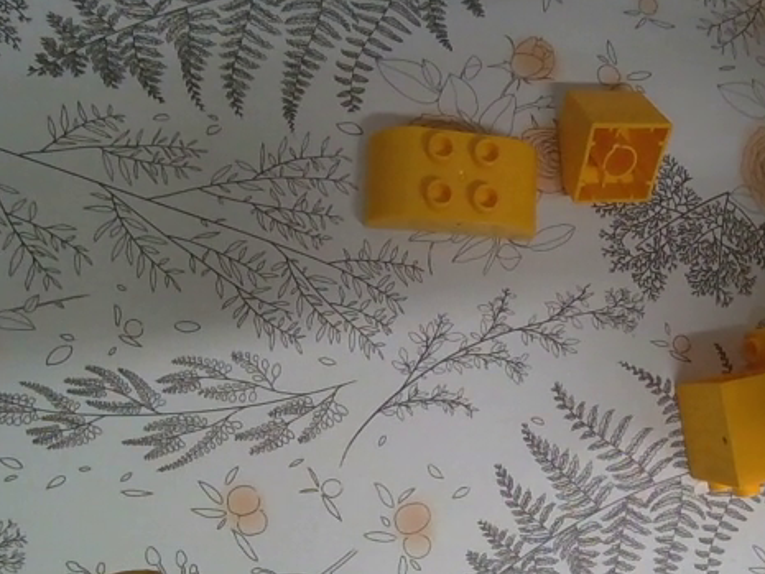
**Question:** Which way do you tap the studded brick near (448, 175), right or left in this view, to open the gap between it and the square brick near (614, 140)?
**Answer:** left

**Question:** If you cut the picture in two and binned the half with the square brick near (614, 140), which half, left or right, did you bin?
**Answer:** right

